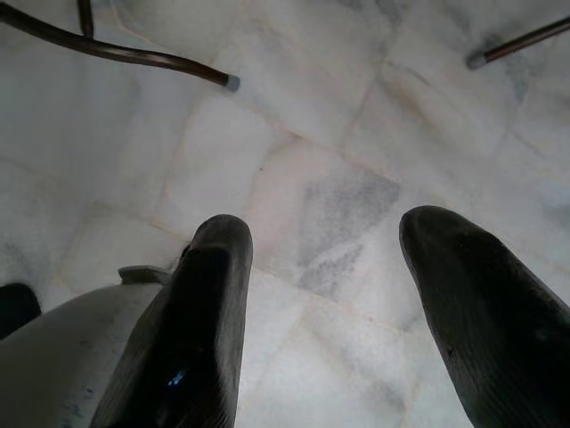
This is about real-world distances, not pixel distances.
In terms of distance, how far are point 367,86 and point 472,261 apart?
66.2 centimetres

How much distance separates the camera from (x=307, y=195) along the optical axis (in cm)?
65.3

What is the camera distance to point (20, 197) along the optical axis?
59.5 cm

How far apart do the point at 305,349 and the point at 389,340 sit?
15.6 cm

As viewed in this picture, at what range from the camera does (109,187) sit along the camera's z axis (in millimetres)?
611

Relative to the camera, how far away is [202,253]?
73mm

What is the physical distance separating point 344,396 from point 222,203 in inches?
16.16

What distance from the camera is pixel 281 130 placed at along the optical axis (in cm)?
65.1

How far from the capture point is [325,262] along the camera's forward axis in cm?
65.3

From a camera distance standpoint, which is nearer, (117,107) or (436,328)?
(436,328)

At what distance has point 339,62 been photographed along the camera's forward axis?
67.0 cm

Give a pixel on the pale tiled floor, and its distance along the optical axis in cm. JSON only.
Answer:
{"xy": [303, 143], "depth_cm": 65.6}

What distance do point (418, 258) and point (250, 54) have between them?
0.637 metres

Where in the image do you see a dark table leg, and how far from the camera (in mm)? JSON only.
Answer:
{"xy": [134, 55], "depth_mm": 509}

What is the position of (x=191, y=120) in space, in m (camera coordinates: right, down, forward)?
(-0.166, -0.155, 0.630)

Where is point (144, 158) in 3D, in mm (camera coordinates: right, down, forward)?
(-245, -88, 619)

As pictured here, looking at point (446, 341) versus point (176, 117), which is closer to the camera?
point (446, 341)

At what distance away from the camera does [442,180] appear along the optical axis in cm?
68.6
